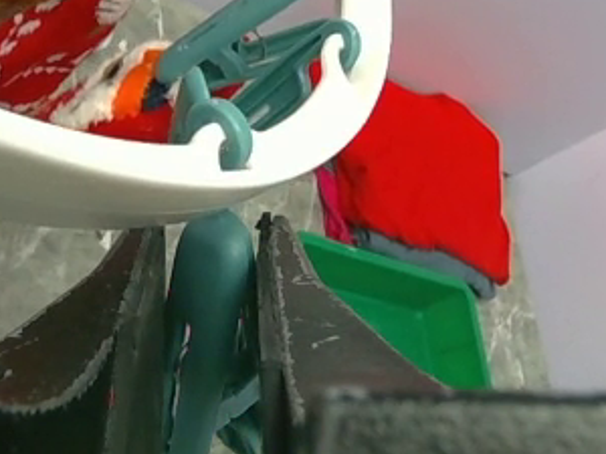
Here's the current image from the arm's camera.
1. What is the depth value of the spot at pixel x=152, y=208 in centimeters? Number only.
11.5
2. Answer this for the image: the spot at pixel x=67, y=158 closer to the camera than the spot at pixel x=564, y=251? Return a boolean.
True
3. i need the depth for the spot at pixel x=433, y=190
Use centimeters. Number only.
86.2
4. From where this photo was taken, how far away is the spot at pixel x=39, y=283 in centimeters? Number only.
56.0
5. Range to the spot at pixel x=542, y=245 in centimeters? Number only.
107.2
